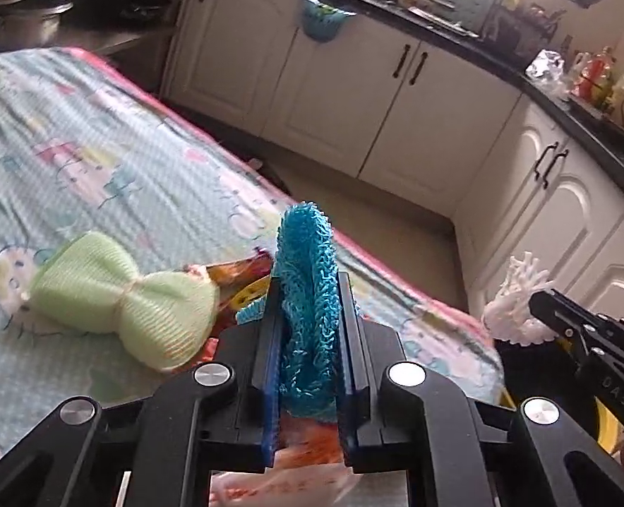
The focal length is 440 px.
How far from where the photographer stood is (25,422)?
0.212m

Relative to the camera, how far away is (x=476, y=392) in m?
0.384

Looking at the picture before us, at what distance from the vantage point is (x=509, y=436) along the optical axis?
0.235 feet

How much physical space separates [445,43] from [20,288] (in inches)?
56.88

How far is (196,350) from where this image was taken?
0.928ft

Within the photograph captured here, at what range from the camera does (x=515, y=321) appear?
28.1 cm

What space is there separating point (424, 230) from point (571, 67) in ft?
3.427

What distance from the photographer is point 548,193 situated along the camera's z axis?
103.6 cm

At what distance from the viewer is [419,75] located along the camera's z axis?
1.397 meters

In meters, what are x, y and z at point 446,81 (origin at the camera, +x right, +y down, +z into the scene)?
(0.478, -0.590, 1.389)

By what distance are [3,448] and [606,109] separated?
1.975m

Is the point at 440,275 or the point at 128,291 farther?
the point at 440,275

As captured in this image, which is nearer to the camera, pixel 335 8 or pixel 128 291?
pixel 128 291

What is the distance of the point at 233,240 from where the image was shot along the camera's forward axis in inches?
16.25

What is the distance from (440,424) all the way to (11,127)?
1.676ft

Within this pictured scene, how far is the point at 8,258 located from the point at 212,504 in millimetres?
243

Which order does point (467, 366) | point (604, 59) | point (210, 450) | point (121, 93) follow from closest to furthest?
point (210, 450)
point (467, 366)
point (121, 93)
point (604, 59)

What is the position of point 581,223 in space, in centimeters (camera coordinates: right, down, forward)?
(61.0, -4.7, 85.1)

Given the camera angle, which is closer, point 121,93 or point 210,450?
point 210,450

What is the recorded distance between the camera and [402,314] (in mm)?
431

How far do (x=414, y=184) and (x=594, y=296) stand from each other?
1004 millimetres

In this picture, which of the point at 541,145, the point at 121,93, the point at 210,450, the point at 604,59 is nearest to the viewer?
the point at 210,450

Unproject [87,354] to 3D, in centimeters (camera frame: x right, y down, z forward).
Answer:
(-15.3, 7.5, 26.9)
